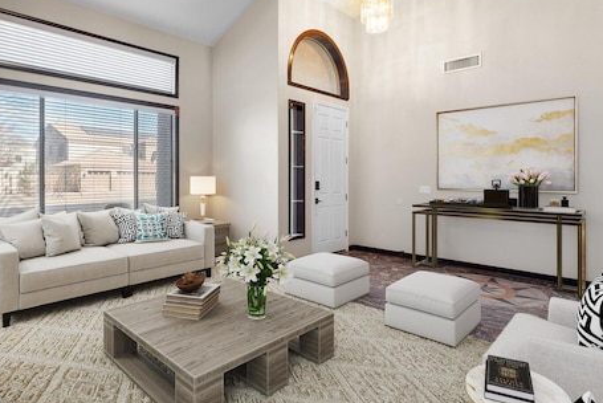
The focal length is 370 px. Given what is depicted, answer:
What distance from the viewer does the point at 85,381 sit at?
2.16 m

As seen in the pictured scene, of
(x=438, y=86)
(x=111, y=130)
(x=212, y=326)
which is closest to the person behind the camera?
(x=212, y=326)

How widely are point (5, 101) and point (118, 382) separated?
3.33m

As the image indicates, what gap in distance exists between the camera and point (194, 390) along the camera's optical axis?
1.73 metres

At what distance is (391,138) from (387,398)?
4.26 meters

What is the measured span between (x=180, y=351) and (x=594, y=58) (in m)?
5.13

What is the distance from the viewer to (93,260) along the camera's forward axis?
330cm

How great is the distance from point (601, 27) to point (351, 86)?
300 centimetres

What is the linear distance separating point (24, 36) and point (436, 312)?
4.90 meters

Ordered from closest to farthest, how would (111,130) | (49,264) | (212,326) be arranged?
(212,326) < (49,264) < (111,130)

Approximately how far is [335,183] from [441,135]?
1.63m

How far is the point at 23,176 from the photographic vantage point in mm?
3730

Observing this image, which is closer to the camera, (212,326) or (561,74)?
(212,326)

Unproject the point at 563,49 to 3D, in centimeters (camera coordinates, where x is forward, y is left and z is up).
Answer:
(455, -296, 176)

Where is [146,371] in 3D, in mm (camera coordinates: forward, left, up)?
(2237, 970, -1049)

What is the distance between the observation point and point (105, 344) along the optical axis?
2.43 metres

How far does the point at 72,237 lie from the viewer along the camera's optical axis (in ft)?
11.4

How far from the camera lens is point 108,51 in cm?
437

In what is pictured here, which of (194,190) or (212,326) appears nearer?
(212,326)

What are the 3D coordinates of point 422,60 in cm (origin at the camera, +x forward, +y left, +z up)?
(549, -170, 206)

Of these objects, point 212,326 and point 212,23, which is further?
point 212,23

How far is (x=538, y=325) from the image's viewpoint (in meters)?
2.28

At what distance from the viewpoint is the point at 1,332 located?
8.89ft
